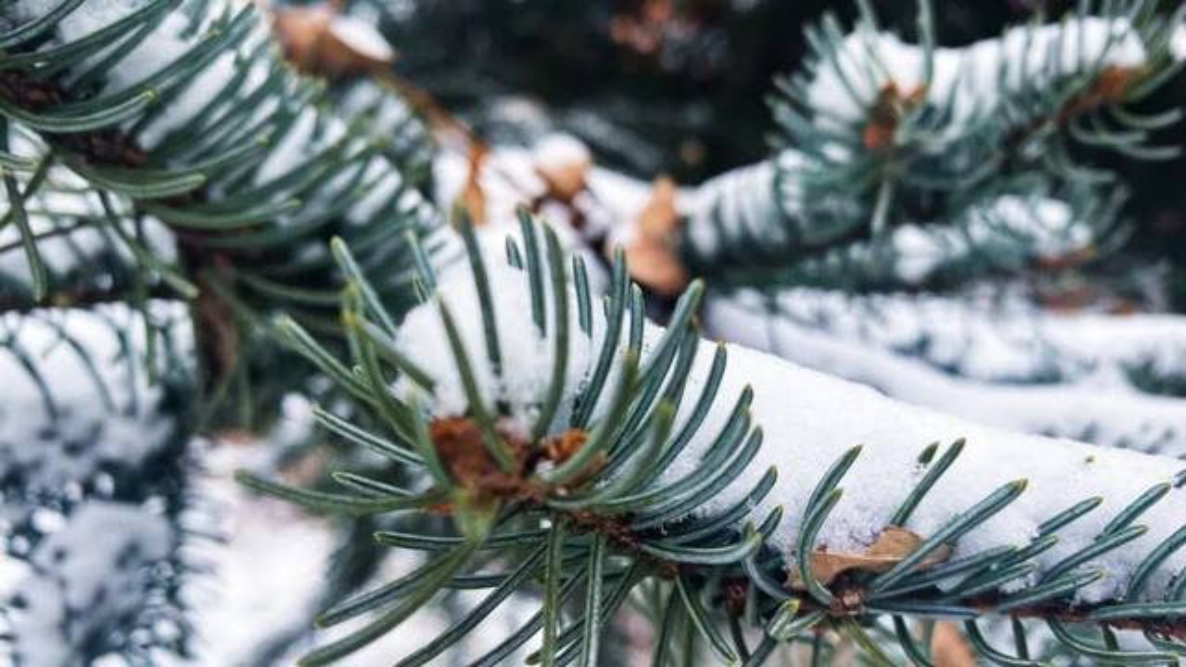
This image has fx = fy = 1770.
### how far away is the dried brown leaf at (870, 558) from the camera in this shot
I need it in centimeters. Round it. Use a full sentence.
The camera is separated from the dried brown leaf at (870, 558) by 27 cm.

